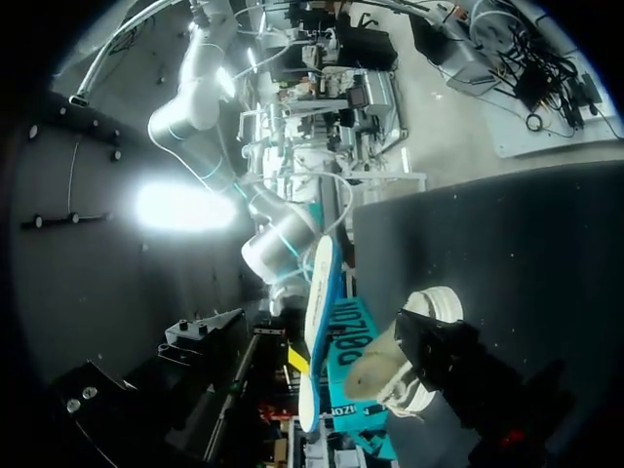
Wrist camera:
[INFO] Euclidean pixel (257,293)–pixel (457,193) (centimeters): 521.0
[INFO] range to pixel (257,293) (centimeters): 491.9
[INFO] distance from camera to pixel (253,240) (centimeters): 42.6
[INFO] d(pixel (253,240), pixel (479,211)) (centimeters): 40.2
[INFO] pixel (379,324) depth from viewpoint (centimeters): 51.2
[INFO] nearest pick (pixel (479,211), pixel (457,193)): pixel (479,211)
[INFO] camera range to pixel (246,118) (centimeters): 176.1
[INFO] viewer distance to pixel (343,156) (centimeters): 331.9
